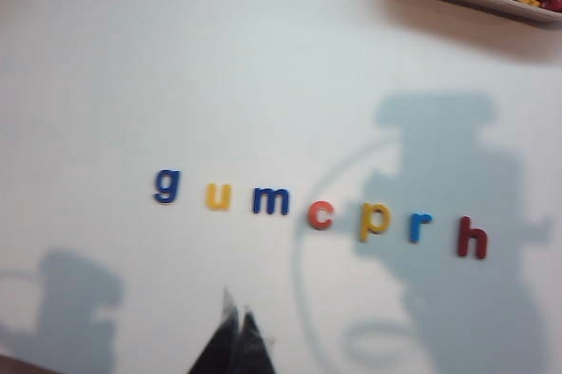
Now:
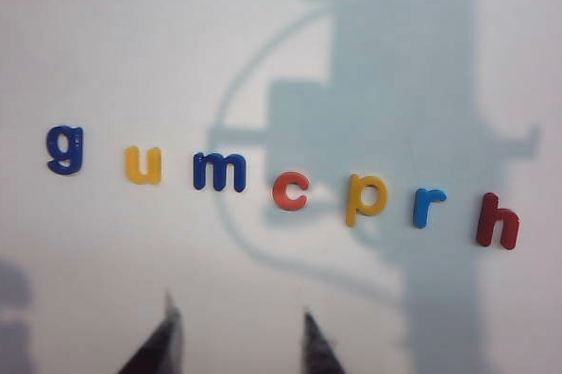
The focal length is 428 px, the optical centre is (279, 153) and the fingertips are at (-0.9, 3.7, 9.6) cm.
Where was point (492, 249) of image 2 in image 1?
[468, 260]
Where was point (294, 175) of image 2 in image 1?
[323, 204]
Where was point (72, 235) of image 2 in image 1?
[161, 248]
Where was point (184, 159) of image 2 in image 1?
[247, 192]
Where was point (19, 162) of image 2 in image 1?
[132, 195]
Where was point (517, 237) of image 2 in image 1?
[486, 250]
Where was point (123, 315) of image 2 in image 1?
[190, 312]
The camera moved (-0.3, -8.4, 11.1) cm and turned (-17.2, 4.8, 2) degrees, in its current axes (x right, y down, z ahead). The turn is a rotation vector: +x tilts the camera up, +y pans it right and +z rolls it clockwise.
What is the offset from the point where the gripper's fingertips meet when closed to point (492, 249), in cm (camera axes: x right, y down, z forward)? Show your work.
Match in image 1: (468, 260)
Lens distortion: small
With the camera's turn undone = (468, 260) rotated by (17.2, -4.8, -2) degrees = (423, 122)
Disparity in y = 122 - 249 = -127 px
Pixels from centre = 122 - 153 = -31 px
Depth = (focal length · move down - pixels from centre · move ahead) / disparity = (428 · (-8.4) - (-31) · 11.1) / (-127) = (-3595.2 - (-344.1)) / (-127) = -3251.1 / (-127) = 25.6 cm
Right of the camera = (x - centre x) · depth / focal length = (492 - 279) · 25.6 / 428 = 12.7 cm
Down from the camera = (y - centre y) · depth / focal length = (249 - 153) · 25.6 / 428 = 5.7 cm
Offset = (right, down, depth) - fingertips = (12.7, 5.7, 25.6) - (-0.9, 3.7, 9.6) = (13.6, 2.0, 16.0) cm
Between the fingers? no
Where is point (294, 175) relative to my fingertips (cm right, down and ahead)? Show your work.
Match in image 1: (323, 204)
Lens distortion: small
With the camera's turn undone = (323, 204) rotated by (17.2, -4.8, -2) degrees = (286, 73)
Disparity in y = 73 - 175 = -102 px
Pixels from centre = 73 - 153 = -80 px
Depth = (focal length · move down - pixels from centre · move ahead) / disparity = (428 · (-8.4) - (-80) · 11.1) / (-102) = (-3595.2 - (-888)) / (-102) = -2707.2 / (-102) = 26.5 cm
Right of the camera = (x - centre x) · depth / focal length = (294 - 279) · 26.5 / 428 = 0.9 cm
Down from the camera = (y - centre y) · depth / focal length = (175 - 153) · 26.5 / 428 = 1.4 cm
Offset = (right, down, depth) - fingertips = (0.9, 1.4, 26.5) - (-0.9, 3.7, 9.6) = (1.8, -2.3, 16.9) cm
Between the fingers? no
